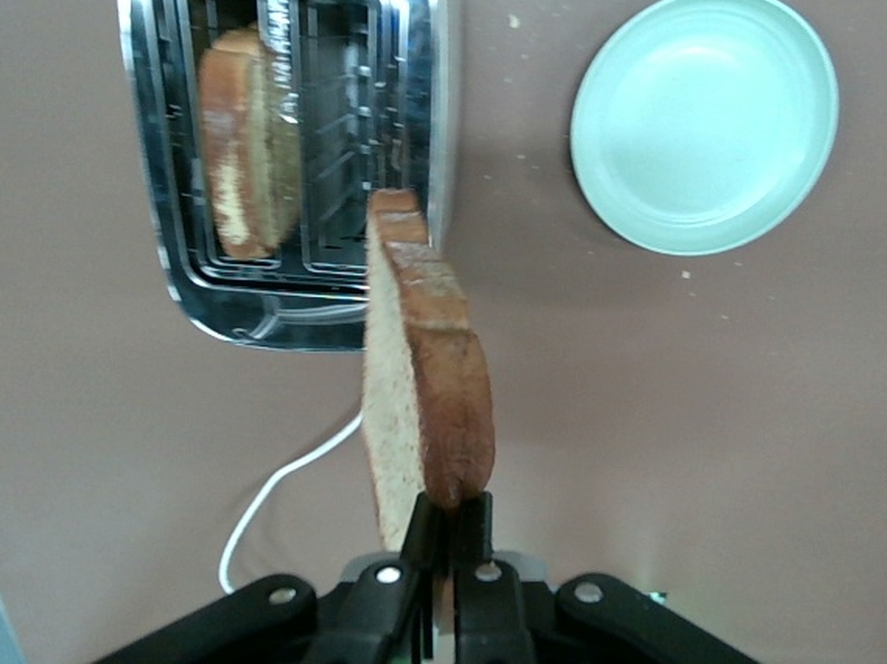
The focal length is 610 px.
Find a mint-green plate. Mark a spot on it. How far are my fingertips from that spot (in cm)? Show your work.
Where the fingertips would meet: pixel (452, 525), depth ≈ 16.4 cm
Mint-green plate: pixel (705, 118), depth ≈ 46.7 cm
Forward = object depth - fingertip depth = 46.7 - 16.4 = 30.3 cm
Right of the fingertips ≈ 17.8 cm
Down from the fingertips ≈ -20.1 cm
Distance = √(forward² + right² + down²) = √(30.3² + 17.8² + (-20.1)²) = 40.5 cm
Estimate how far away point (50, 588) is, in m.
0.693
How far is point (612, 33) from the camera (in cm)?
44.8
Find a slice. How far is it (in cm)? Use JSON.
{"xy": [428, 398], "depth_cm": 14.5}
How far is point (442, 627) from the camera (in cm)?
13.5
